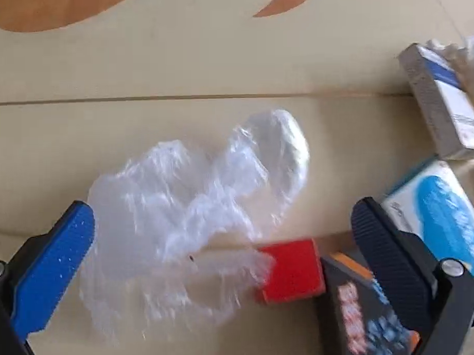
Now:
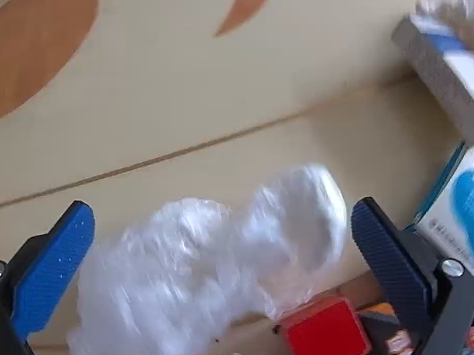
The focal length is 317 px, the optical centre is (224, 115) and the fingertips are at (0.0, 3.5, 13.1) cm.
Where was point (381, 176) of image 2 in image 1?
[360, 160]
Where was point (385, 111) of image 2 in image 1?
[377, 113]
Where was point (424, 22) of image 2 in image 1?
[428, 52]
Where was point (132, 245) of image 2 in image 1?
[134, 170]
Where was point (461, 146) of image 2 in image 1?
[434, 156]
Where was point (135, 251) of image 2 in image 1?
[136, 174]
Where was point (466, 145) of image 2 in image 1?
[438, 157]
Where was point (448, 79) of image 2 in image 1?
[435, 99]
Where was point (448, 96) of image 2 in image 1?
[432, 112]
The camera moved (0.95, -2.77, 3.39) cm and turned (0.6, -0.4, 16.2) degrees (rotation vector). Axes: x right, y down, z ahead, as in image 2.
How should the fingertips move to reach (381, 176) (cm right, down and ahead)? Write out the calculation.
In image 1: (360, 160)
Lens distortion: too large to triangulate
Depth by eye ≈ 15.9 cm
Right of the camera ≈ 8.7 cm
Down from the camera ≈ 3.4 cm
Offset = (right, down, depth) - fingertips = (8.7, 3.4, 15.9) - (0.0, 3.5, 13.1) = (8.7, -0.1, 2.8) cm
Between the fingers? no
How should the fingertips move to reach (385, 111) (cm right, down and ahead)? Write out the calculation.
In image 1: (377, 113)
Lens distortion: too large to triangulate
Depth by eye ≈ 17.9 cm
Right of the camera ≈ 10.0 cm
Down from the camera ≈ -0.2 cm
Offset = (right, down, depth) - fingertips = (10.0, -0.2, 17.9) - (0.0, 3.5, 13.1) = (10.0, -3.7, 4.8) cm
Between the fingers? no
